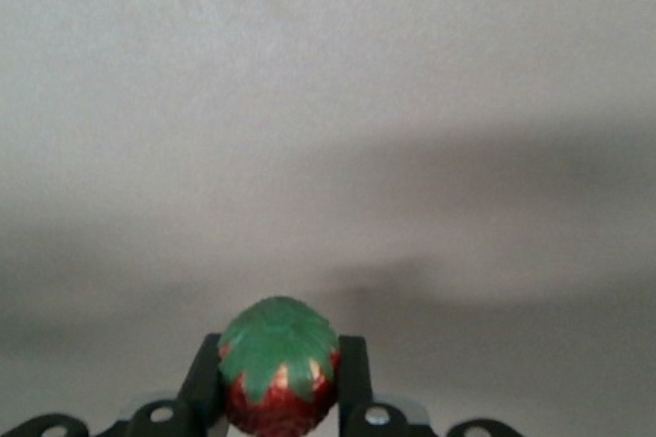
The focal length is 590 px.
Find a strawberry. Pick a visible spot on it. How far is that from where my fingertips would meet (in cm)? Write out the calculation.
Where the fingertips would meet: at (287, 370), depth ≈ 16.4 cm
Strawberry: at (280, 347), depth ≈ 13.2 cm
Forward = object depth − fingertip depth = 13.2 − 16.4 = -3.2 cm
Right of the fingertips ≈ 0.1 cm
Down from the fingertips ≈ -1.7 cm
Total distance = √(forward² + right² + down²) = √((-3.2)² + 0.1² + (-1.7)²) = 3.6 cm
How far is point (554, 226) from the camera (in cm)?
20.0
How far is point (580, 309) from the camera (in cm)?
20.3
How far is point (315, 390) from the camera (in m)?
0.13
